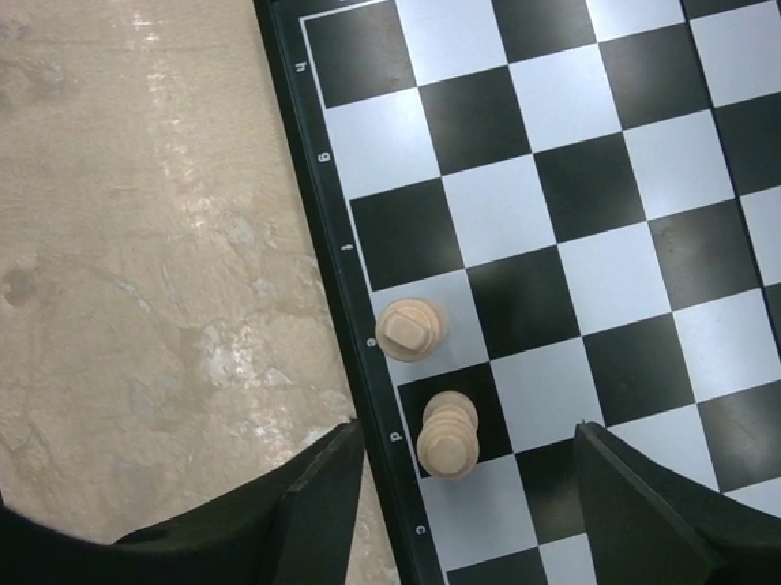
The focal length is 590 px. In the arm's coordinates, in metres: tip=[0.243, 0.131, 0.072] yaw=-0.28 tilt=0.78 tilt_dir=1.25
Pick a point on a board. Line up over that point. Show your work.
Board: at (683, 154)
Spot straight below the gripper: (469, 424)
Error right in the image ≈ 0.076 m
Error up in the image ≈ 0.081 m
Image right, in the arm's axes = (cos(yaw), sin(yaw)) = (cos(-0.28), sin(-0.28)) = (0.961, -0.276)
Image up, in the arm's axes = (-sin(yaw), cos(yaw)) = (0.276, 0.961)
Move = error right * image right + error up * image up = 0.076 * (0.961, -0.276) + 0.081 * (0.276, 0.961) = (0.095, 0.057) m
Target = tip + move = (0.243, 0.131) + (0.095, 0.057) = (0.338, 0.188) m
Distance to move = sqrt(0.095^2 + 0.057^2) = 0.111 m
Lined up before moving (within 0.02 m)? 0.111 >= 0.02, so no
